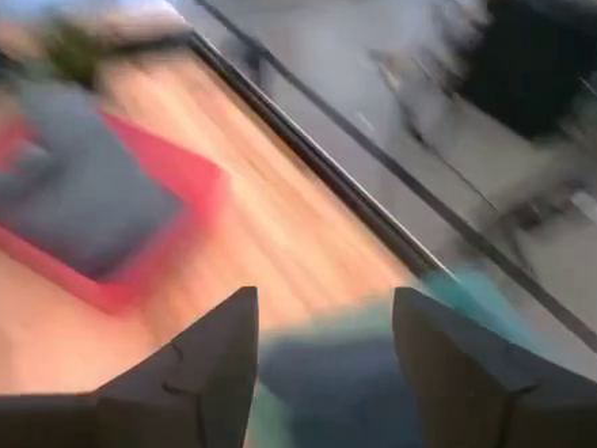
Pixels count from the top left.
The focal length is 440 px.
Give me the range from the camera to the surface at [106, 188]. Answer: roughly 0.416 meters
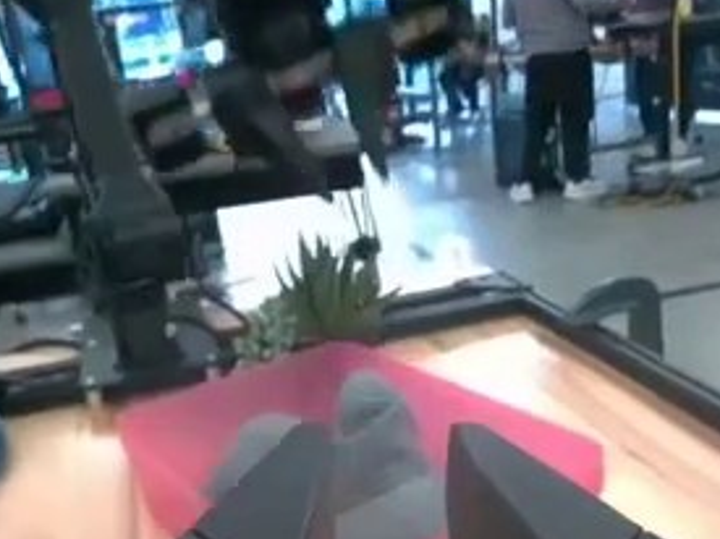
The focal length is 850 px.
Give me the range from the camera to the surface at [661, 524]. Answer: roughly 0.487 meters
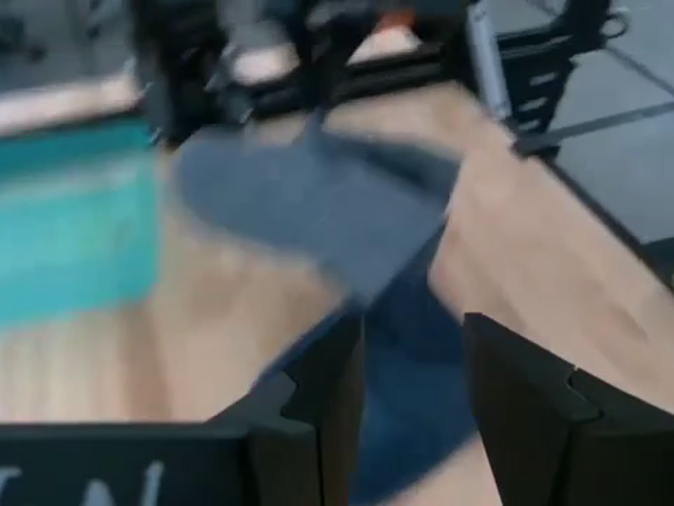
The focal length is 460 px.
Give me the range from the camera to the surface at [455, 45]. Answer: roughly 0.635 meters
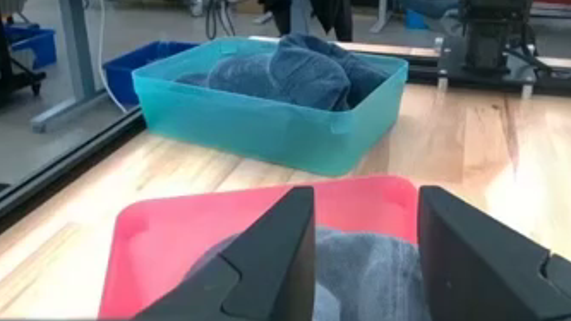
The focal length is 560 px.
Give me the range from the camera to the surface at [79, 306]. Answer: roughly 0.373 meters
